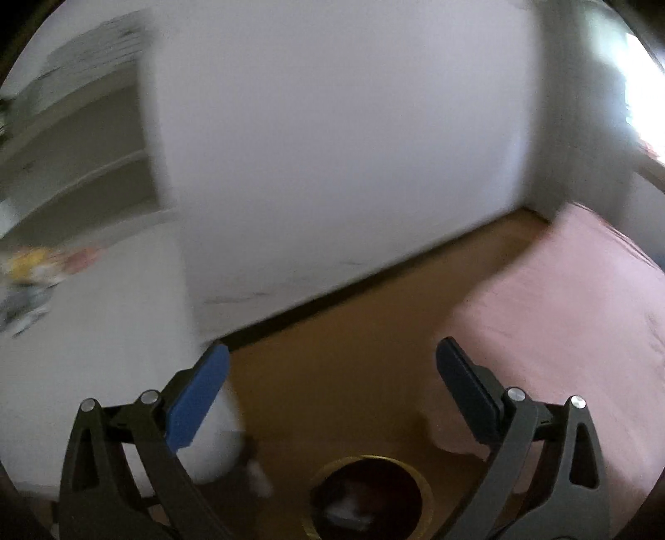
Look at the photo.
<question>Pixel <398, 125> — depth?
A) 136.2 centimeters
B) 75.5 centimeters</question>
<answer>B)</answer>
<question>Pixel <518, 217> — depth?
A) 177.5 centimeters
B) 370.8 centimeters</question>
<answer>A)</answer>
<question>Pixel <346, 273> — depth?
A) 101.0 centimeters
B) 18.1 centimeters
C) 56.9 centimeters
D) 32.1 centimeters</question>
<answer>A)</answer>
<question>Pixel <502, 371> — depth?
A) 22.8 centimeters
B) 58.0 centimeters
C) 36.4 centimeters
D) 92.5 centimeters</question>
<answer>C)</answer>
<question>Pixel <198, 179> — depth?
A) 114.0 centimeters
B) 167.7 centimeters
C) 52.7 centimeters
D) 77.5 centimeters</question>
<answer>C)</answer>
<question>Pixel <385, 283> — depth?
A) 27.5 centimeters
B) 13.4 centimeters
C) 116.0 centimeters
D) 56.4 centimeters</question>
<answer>C)</answer>
